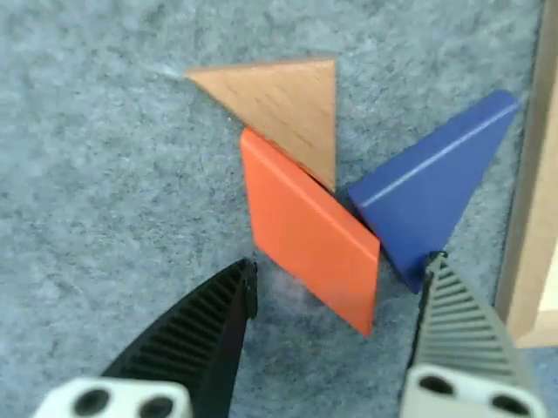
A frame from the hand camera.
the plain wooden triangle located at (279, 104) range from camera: 9 centimeters
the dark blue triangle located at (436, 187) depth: 10 centimeters
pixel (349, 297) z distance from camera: 11 centimeters
